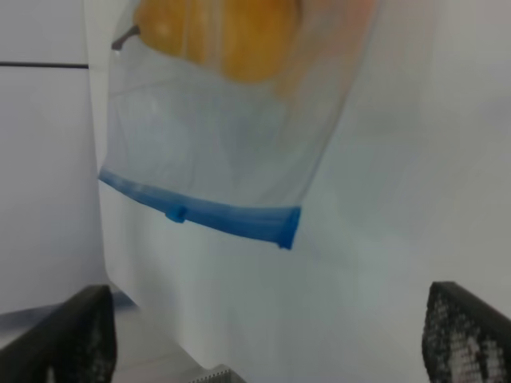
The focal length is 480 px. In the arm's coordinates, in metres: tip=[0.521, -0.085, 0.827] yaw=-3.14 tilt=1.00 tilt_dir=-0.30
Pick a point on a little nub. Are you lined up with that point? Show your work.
Little nub: at (177, 214)
Where the gripper would land, going straight down: right of the picture
Gap right in the picture ≈ -0.080 m
Gap up in the picture ≈ 0.013 m
Picture right, in the arm's axes = (cos(yaw), sin(yaw)) = (cos(-3.14), sin(-3.14)) = (-1.000, -0.002)
Picture up, in the arm's axes = (-sin(yaw), cos(yaw)) = (0.002, -1.000)
Move = gap right · picture right + gap up · picture up = -0.080 · (-1.000, -0.002) + 0.013 · (0.002, -1.000) = (0.080, -0.013) m
Target = tip + move = (0.521, -0.085) + (0.080, -0.013) = (0.601, -0.098) m
Distance to move = √(0.080² + (-0.013)²) = 0.081 m
Lined up (within 0.02 m)? 0.081 ≥ 0.02, so no
